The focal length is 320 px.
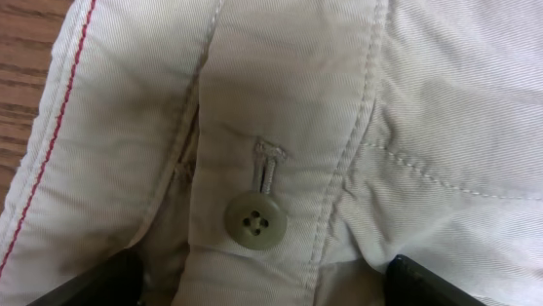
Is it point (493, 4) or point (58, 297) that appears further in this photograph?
point (493, 4)

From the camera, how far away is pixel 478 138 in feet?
0.318

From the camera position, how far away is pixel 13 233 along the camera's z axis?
9.3cm

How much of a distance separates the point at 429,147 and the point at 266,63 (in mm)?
55

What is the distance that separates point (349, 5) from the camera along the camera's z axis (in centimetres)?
9.2

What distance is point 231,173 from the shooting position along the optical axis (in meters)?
0.094

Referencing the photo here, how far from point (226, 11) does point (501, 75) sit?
85 millimetres

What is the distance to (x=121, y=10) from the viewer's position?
3.57 inches

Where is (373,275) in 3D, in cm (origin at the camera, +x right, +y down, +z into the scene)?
(3.2, 3.8, 9.9)

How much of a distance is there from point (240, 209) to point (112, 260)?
0.037 metres

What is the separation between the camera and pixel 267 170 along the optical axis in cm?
9.4

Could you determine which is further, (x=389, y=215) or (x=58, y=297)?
(x=389, y=215)

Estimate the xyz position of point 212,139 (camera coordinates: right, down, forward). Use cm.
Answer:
(-1.8, -0.4, 9.3)

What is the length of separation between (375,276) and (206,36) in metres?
0.089

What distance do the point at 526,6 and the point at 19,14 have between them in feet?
0.496

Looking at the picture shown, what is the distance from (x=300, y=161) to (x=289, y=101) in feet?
0.058

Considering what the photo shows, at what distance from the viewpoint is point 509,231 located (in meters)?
0.099

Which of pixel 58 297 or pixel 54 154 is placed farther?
pixel 54 154

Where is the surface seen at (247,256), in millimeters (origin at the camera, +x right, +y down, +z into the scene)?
(-7, 31, 95)

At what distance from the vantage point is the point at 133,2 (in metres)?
0.091

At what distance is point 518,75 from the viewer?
0.098 meters
